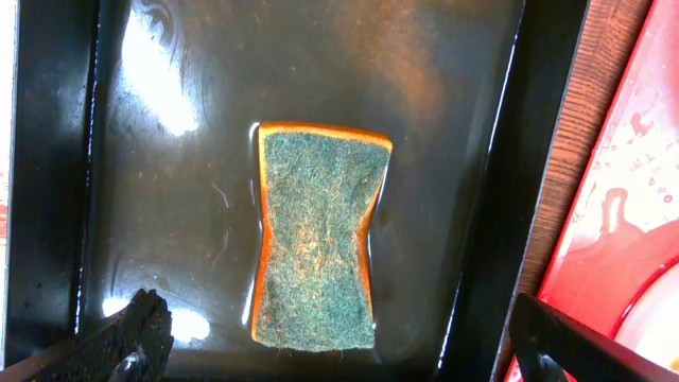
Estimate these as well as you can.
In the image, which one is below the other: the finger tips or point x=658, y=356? point x=658, y=356
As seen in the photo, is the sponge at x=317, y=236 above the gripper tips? yes
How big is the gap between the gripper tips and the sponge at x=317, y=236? approx 4.4 centimetres
